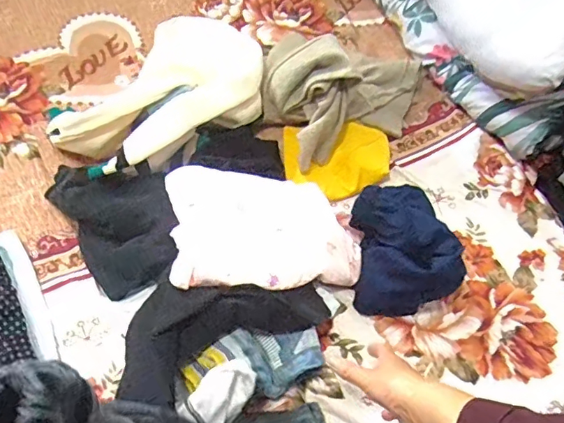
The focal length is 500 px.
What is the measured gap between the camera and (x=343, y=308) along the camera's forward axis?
730 millimetres

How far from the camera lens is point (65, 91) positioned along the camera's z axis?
936 mm

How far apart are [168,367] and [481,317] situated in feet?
1.478

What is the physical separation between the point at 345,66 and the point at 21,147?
565mm

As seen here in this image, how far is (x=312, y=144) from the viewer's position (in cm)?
82.1

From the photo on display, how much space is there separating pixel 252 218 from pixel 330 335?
0.670 feet

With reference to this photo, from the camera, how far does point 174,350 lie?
24.15 inches

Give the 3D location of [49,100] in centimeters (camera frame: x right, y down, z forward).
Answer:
(-41.9, -20.0, 92.0)

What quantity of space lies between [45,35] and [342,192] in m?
0.675

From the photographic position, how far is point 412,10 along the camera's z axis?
0.937 meters

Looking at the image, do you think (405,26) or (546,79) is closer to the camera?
(546,79)

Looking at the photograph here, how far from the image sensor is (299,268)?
67.7 cm

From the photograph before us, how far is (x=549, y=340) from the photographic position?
2.342ft

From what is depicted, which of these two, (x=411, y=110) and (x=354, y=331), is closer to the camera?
(x=354, y=331)

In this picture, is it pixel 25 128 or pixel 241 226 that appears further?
pixel 25 128

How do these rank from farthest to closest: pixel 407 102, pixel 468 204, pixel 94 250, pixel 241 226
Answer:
pixel 407 102
pixel 468 204
pixel 94 250
pixel 241 226

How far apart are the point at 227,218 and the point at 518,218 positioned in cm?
49.2

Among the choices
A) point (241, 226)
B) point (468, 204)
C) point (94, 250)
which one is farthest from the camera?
point (468, 204)

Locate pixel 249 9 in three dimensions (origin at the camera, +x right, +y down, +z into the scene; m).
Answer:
(-0.067, -0.423, 1.049)

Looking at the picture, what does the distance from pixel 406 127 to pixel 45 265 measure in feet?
2.121

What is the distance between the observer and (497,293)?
739 millimetres

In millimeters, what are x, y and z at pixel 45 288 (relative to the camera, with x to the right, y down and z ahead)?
(-348, 113, 747)

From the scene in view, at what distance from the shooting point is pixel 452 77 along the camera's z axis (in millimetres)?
900
